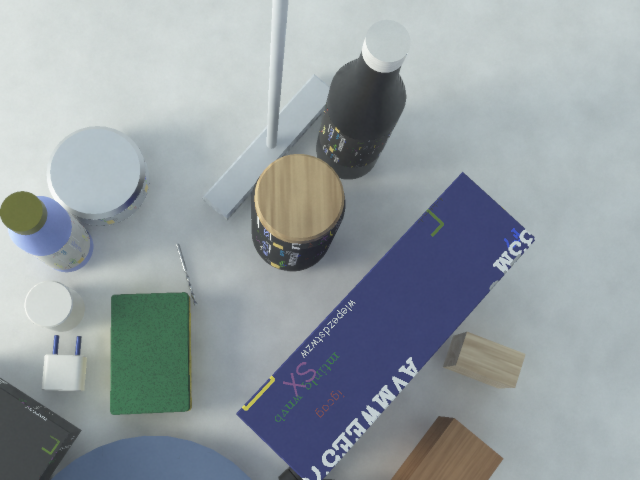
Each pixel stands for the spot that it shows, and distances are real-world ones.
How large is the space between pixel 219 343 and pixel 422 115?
290mm

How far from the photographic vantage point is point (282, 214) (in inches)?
22.79

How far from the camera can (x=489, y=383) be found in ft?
2.269

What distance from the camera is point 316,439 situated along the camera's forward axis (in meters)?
0.408

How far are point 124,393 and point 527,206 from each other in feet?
1.330

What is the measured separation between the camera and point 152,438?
652 millimetres

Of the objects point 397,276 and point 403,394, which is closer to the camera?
point 397,276

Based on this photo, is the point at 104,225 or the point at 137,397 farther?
the point at 104,225

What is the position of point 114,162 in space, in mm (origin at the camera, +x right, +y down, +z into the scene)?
(-180, -68, 680)

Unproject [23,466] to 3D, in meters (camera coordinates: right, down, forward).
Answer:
(-0.236, 0.180, 0.618)

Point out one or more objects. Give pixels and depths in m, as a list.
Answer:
- can (98, 175): 0.676 m
- bottle (365, 102): 0.569 m

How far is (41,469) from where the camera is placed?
61.9cm

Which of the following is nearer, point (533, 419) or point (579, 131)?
point (533, 419)

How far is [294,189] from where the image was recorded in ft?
1.914

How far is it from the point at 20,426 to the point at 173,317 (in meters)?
0.148

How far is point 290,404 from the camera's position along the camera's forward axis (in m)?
0.410

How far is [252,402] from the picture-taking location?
0.409m

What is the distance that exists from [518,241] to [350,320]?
106 mm
